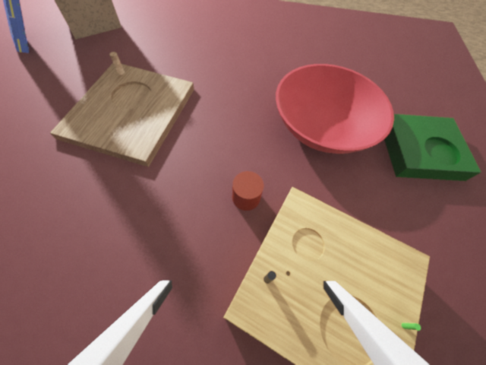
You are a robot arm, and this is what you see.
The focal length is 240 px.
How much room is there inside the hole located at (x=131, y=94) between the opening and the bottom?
0.005m.

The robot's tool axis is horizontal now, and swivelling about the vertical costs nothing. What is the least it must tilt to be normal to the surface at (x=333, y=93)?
45 deg.

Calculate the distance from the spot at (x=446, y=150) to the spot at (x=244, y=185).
0.268m.

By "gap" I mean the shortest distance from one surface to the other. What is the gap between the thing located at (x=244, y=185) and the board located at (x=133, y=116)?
0.107m.

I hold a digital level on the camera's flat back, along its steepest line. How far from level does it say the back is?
29 deg.

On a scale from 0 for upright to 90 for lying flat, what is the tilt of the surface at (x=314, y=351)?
90 deg.

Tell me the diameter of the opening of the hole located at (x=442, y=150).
0.043m.

